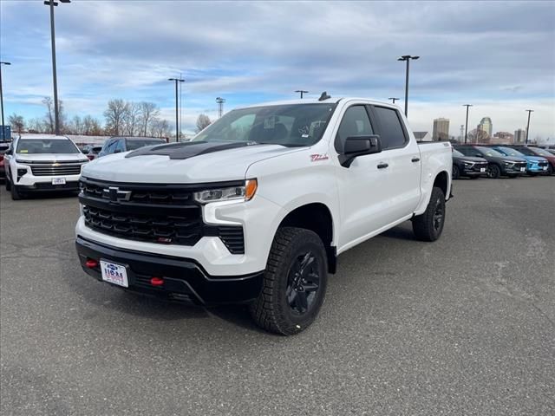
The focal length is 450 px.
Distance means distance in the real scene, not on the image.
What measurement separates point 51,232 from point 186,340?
191 inches

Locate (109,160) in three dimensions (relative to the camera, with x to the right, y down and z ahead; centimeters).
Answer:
(-131, -37, 347)

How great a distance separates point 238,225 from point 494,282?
3162mm

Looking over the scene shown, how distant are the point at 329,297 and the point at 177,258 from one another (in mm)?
1840

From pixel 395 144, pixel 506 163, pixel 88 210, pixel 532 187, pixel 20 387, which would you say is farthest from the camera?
pixel 506 163

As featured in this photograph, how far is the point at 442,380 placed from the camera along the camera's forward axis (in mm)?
2803

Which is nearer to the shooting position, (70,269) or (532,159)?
(70,269)

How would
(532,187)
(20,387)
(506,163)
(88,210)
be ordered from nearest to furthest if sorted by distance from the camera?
(20,387) < (88,210) < (532,187) < (506,163)

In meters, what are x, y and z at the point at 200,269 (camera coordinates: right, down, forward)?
(-0.48, 0.38, 2.80)

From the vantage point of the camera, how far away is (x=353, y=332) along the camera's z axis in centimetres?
349

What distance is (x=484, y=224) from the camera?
782 cm

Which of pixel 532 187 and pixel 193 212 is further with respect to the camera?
pixel 532 187

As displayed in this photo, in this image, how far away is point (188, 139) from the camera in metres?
4.90

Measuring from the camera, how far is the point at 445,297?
13.8ft

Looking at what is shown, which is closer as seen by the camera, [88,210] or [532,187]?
[88,210]

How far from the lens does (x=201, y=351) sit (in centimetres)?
322

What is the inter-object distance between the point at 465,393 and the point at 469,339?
2.56ft

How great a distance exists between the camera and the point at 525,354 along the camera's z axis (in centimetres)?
312

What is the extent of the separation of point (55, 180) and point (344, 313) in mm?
9538

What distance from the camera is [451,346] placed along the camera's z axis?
324cm

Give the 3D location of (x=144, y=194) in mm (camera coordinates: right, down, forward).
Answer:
(-886, -89, 2967)

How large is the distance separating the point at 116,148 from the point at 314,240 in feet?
34.4

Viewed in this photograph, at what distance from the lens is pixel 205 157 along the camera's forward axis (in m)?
3.12
